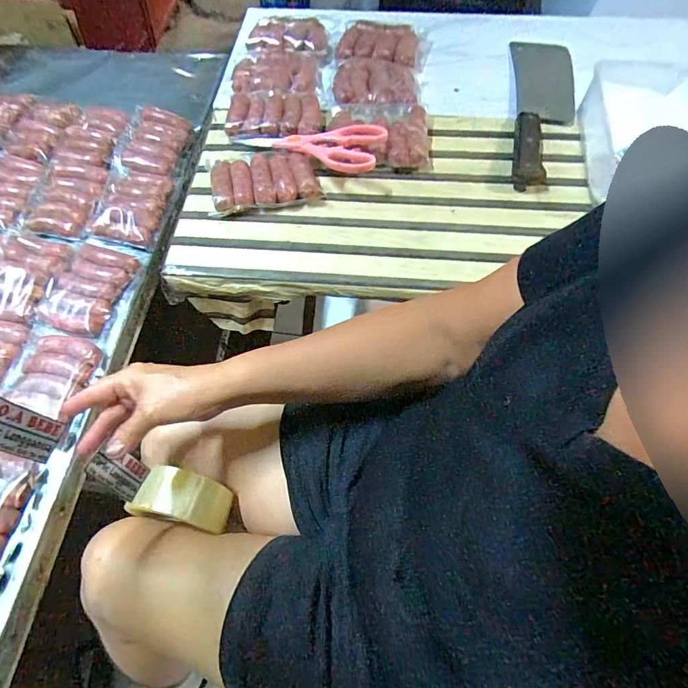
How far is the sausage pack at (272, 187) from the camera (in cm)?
53.9
